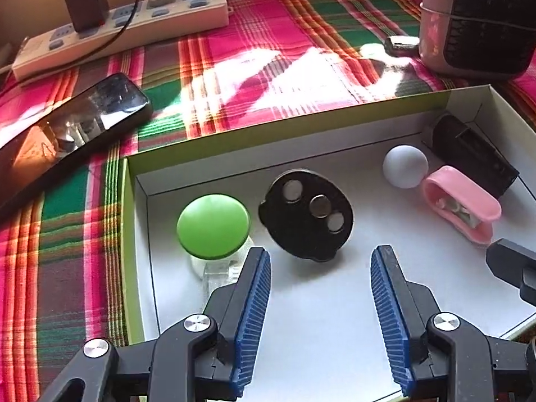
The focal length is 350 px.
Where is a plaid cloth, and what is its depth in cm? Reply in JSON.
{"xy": [323, 25], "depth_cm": 34.0}
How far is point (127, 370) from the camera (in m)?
0.062
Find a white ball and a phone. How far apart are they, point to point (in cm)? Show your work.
White ball: at (404, 167), depth ≈ 18.8 cm
Phone: at (114, 107), depth ≈ 22.4 cm
Gap in the image plane ≈ 20.5 cm
Depth gap = 22.4 - 18.8 = 3.6 cm
Total distance = sqrt(gap in the image plane^2 + depth gap^2) = sqrt(20.5^2 + 3.6^2) = 20.8 cm
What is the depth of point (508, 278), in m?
0.124
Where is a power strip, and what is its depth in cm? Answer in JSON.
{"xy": [195, 10], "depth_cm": 30.6}
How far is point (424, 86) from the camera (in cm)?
27.4
